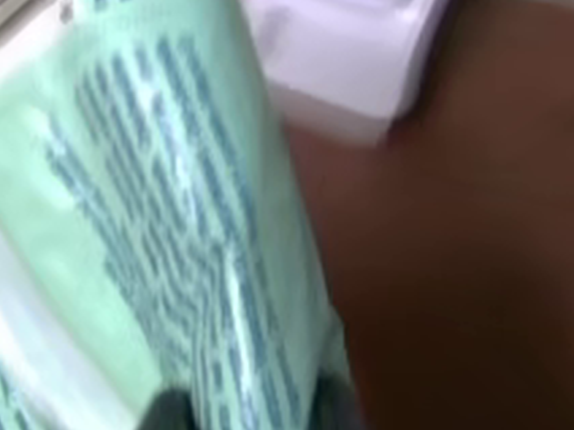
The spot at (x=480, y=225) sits 38.5cm from the camera.
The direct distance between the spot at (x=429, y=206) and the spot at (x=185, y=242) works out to 30.9cm.
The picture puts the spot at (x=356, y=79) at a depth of 37.9cm.
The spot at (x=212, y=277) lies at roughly 8.7cm from the camera.
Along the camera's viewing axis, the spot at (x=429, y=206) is 39.0cm out.
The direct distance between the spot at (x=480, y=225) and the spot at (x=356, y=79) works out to 8.2cm.
